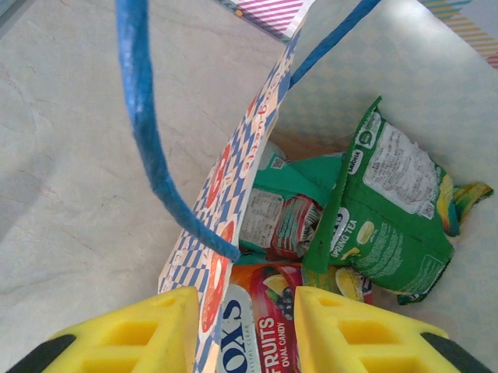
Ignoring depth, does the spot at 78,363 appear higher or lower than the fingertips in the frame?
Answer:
lower
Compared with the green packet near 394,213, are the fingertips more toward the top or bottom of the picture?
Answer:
bottom
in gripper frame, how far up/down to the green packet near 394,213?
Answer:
down: 4.9 cm
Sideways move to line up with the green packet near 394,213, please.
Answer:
right: 11.6 cm
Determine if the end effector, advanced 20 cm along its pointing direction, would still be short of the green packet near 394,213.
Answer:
no
